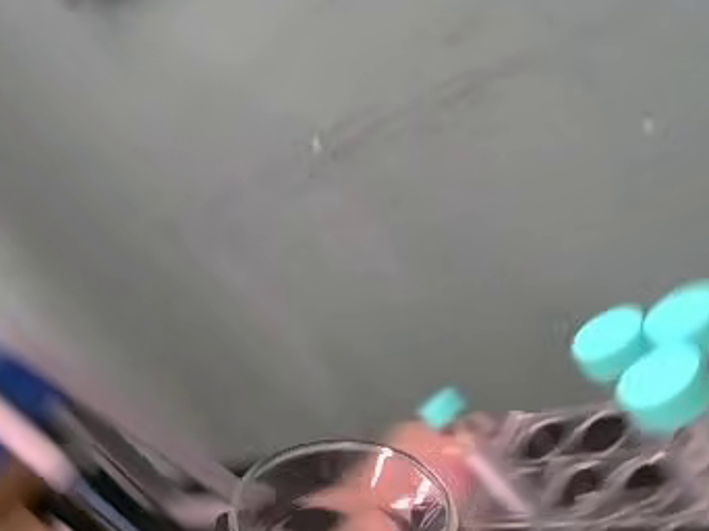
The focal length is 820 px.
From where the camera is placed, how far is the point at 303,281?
0.93m

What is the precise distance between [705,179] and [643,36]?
125mm

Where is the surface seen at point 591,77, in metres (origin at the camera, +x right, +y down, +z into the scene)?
(0.177, -0.142, 0.630)

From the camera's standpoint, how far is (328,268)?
0.90 meters

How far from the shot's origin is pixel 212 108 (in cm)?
83.4

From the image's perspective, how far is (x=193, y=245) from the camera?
983 mm

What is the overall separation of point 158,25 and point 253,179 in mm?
186

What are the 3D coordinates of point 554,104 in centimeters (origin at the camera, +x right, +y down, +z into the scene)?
(15.6, -12.7, 65.8)

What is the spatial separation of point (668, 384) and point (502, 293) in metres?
0.45

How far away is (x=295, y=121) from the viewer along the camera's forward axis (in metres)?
0.79

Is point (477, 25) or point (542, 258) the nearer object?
point (477, 25)

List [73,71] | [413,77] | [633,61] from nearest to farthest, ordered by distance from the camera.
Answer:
[633,61]
[413,77]
[73,71]

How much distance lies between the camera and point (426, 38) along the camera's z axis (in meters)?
0.67

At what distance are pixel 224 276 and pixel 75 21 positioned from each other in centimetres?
34.2

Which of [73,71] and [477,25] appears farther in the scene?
[73,71]

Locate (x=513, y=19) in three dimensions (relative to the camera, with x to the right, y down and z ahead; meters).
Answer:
(0.120, -0.187, 0.630)

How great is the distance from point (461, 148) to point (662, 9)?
7.95 inches

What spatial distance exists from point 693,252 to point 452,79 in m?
0.24

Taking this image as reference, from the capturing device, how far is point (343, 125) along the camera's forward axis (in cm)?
76.7

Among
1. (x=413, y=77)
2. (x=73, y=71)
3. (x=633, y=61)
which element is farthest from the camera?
(x=73, y=71)

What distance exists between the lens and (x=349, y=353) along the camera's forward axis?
3.172 feet

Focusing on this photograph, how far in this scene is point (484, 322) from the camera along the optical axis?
837 mm

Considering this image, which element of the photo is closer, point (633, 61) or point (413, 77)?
point (633, 61)
